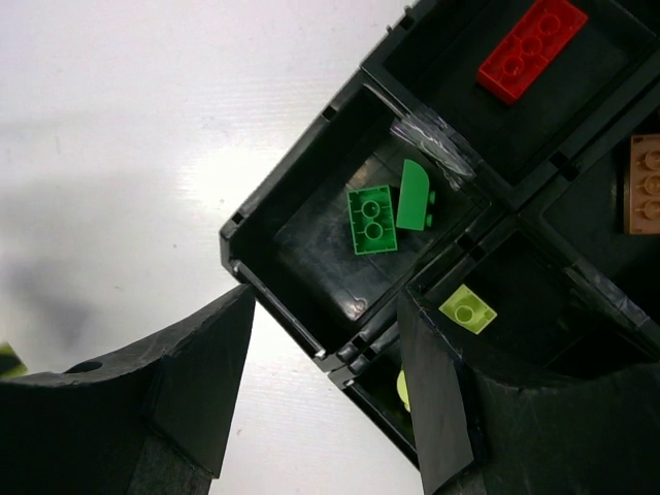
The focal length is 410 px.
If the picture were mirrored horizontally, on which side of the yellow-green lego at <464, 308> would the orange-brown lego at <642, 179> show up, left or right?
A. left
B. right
A.
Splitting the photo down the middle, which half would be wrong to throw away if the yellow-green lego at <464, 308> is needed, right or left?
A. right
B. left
A.
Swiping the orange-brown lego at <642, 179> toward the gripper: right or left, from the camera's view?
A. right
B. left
B.
